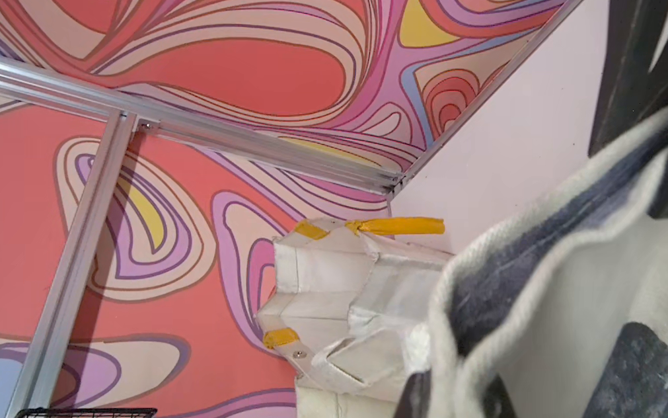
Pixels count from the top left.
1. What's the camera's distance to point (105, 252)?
Close to 26.9 inches.
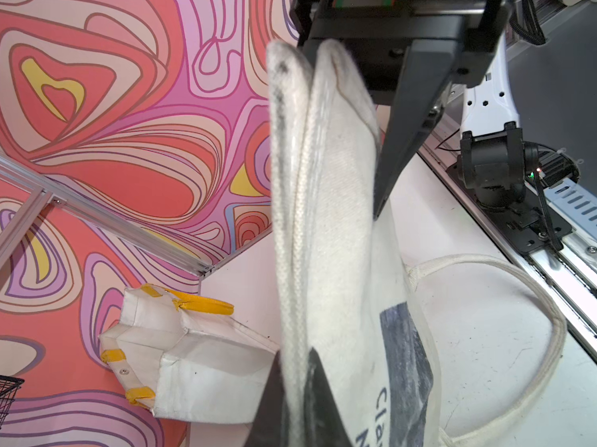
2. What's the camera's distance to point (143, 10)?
Close to 17.3 inches.
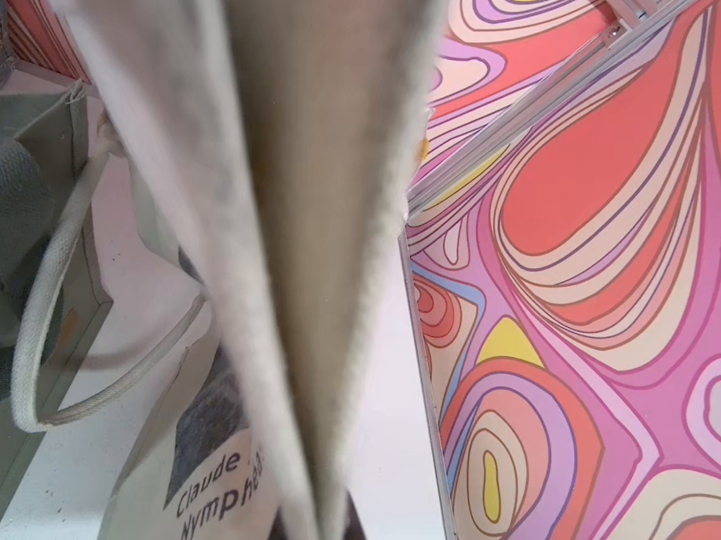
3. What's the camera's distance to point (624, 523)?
Close to 20.1 inches.
